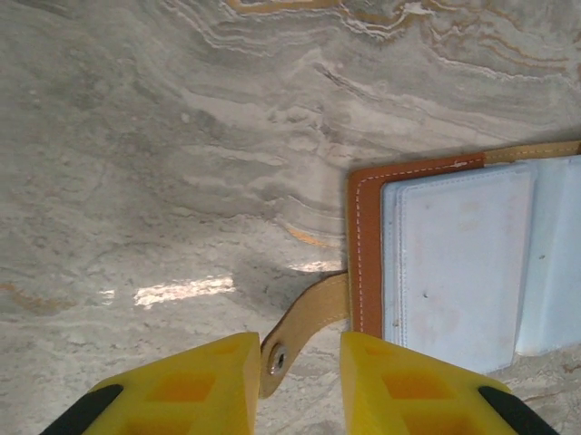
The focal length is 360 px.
Give me the range from the camera to the spot at pixel (355,32).
11.6 cm
How far away does the spot at pixel (57,343) sit from the point where this was shot?
12.2 cm
is the spot at pixel (481,334) more distant from the lens than the spot at pixel (104,323)
yes
the depth at the spot at pixel (528,61)?
13.5 cm
Guess how far the spot at pixel (372,162) is from the lens.
13.2 cm
